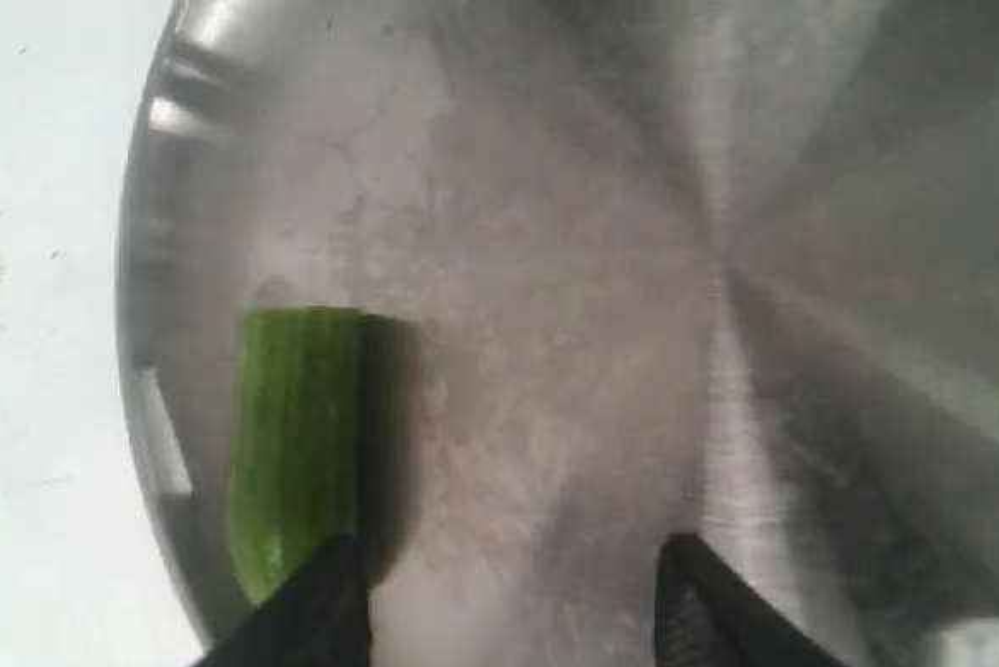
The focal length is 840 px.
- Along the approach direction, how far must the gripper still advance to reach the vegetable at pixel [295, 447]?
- 4.6 cm
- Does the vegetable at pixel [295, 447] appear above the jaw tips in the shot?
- yes
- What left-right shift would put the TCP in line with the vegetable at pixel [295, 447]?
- left by 4.1 cm
